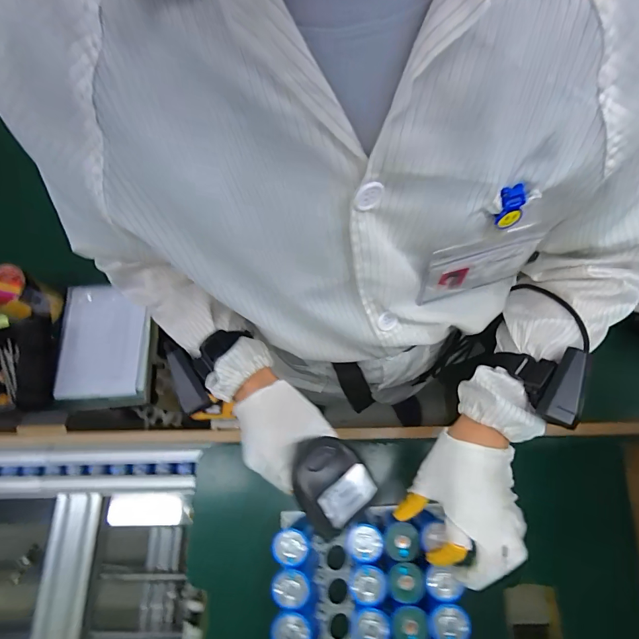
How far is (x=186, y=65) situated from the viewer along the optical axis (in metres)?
0.197

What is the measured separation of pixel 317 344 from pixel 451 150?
8.10 inches

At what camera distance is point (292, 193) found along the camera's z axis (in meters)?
0.229

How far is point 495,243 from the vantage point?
264 millimetres

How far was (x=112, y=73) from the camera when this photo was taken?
213 mm

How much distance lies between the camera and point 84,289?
68.6 centimetres

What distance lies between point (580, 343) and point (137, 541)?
37.98 inches

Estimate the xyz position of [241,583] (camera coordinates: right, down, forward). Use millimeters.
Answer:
(-113, 389, 530)

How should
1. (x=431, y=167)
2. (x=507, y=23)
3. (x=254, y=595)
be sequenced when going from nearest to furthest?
1. (x=507, y=23)
2. (x=431, y=167)
3. (x=254, y=595)

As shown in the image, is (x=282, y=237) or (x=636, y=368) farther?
(x=636, y=368)

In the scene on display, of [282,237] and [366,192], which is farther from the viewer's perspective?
[282,237]

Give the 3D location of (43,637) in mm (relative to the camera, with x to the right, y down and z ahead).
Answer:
(-416, 484, 564)

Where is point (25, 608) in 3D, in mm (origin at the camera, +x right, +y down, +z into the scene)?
(-794, 790, 1020)

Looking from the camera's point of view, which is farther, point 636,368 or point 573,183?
point 636,368

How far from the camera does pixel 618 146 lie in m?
0.202

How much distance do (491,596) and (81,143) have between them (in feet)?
2.329

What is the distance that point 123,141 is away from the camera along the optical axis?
0.238 metres

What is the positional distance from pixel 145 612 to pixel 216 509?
509 millimetres

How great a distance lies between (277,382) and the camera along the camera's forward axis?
378 millimetres

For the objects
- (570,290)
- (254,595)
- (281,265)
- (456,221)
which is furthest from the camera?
(254,595)

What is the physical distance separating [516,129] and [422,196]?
0.187ft

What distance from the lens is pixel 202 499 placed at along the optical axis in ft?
1.787

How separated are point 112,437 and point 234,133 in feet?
1.827
